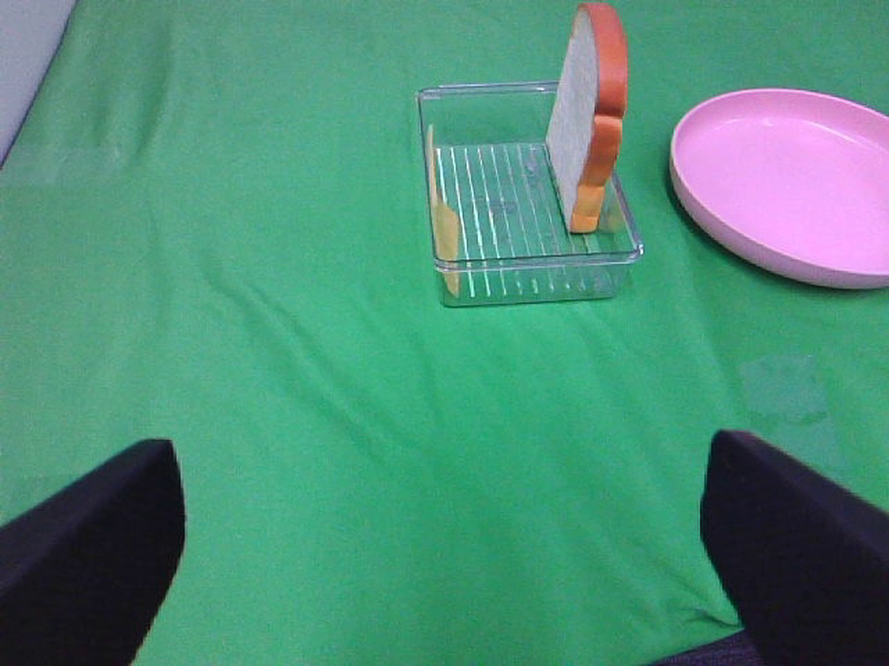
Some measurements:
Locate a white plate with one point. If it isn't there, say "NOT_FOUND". NOT_FOUND
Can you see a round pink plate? Yes.
